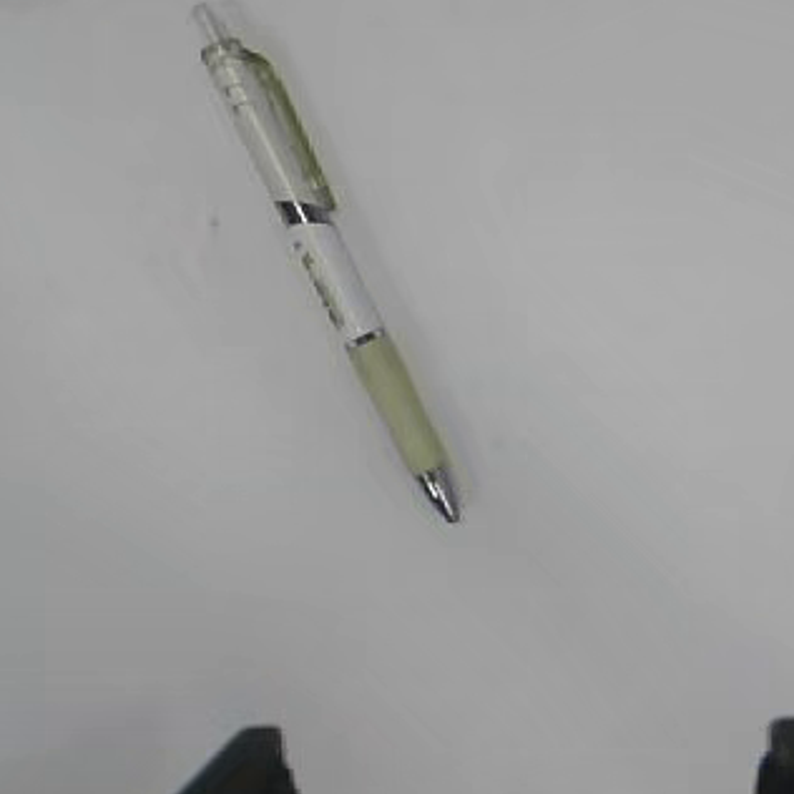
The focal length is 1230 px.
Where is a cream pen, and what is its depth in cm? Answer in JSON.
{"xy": [330, 257], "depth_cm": 32.6}
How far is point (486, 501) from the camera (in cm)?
34.2
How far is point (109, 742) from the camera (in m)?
0.334
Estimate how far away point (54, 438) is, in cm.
32.9
